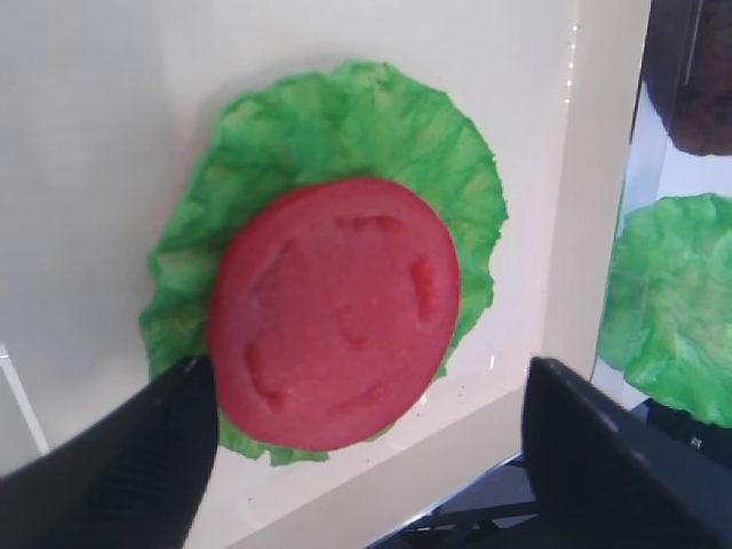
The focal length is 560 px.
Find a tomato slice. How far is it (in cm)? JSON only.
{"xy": [335, 310], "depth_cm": 15.4}
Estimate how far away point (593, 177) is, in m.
0.24
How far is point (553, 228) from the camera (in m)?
0.25
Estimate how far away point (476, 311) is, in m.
0.20
